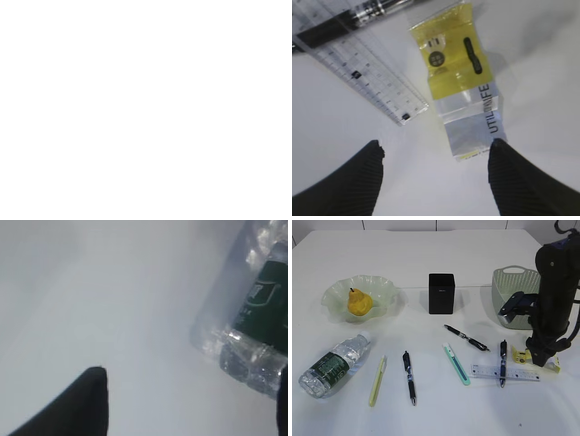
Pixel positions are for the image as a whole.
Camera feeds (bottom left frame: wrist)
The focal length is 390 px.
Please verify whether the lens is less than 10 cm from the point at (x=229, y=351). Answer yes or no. No
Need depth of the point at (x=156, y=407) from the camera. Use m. Maybe 0.309 m.
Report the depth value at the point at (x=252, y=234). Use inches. It's 11.7 in away.
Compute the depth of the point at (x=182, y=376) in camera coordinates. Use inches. I'd estimate 12.1 in.
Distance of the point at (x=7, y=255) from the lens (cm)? That's 30.5 cm.
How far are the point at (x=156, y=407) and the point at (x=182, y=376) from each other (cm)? Looks like 3.0 cm.
